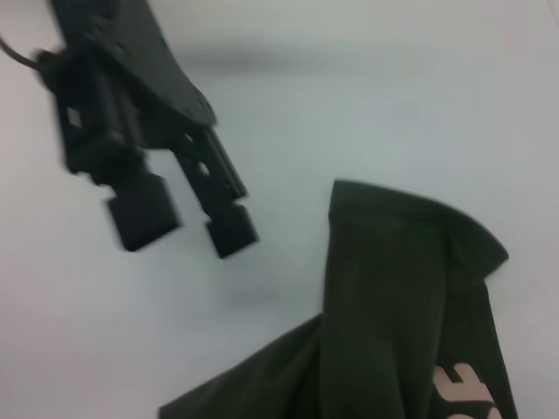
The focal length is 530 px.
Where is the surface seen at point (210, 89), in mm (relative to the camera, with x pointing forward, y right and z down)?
(468, -66, -108)

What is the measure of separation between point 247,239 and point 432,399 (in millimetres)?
171

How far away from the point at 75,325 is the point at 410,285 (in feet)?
0.787

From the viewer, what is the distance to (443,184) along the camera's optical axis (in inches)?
18.31

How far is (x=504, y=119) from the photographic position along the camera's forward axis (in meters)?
0.512

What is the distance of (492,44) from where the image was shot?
554mm

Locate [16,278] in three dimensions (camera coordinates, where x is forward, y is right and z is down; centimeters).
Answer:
(36.8, -18.5, 4.6)

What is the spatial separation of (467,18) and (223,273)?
387mm

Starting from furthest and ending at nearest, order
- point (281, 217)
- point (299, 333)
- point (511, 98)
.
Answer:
point (511, 98), point (281, 217), point (299, 333)

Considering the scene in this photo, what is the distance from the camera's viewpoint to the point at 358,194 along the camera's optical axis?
0.433 metres

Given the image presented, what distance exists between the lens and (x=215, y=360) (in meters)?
0.360

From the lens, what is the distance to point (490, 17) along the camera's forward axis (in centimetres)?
57.3

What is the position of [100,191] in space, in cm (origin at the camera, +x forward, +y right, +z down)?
(40.7, -14.1, -1.5)

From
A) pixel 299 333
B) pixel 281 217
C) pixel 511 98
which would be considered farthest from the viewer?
pixel 511 98

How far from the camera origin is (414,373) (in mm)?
362

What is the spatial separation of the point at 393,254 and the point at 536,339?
13.0 centimetres

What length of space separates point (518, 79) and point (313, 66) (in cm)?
21.2

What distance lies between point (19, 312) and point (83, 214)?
81 millimetres

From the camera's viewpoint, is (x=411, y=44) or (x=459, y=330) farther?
(x=411, y=44)

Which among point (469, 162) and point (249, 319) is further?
point (469, 162)

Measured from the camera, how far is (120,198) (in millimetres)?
219

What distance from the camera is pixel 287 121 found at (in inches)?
18.40
